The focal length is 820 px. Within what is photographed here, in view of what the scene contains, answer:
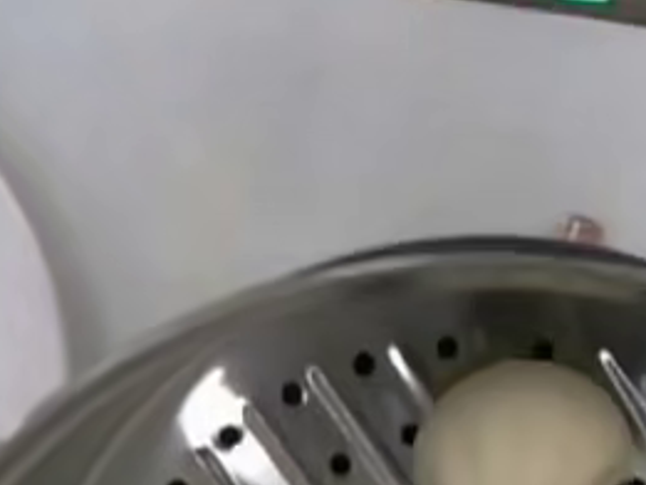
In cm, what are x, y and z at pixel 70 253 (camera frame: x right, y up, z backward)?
(-11.3, -0.6, -40.3)

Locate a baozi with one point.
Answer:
[521, 468]

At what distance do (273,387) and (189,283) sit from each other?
0.491 ft

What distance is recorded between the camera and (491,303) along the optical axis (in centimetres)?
23.3

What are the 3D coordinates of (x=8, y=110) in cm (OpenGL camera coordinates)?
(-13.7, 5.7, -40.3)

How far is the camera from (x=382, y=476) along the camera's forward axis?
25.4cm

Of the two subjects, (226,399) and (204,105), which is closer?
(226,399)

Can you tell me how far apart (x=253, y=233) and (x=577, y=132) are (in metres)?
0.15

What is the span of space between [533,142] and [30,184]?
22.8 centimetres

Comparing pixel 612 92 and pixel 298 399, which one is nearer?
pixel 298 399

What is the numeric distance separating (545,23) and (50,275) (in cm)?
25.3

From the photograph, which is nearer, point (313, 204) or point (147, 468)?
point (147, 468)

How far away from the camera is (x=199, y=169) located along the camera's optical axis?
15.38 inches

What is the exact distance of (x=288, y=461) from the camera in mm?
259

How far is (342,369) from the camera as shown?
0.827 ft

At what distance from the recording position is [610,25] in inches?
14.03

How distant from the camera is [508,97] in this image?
36.6cm

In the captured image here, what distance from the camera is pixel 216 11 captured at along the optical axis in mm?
385
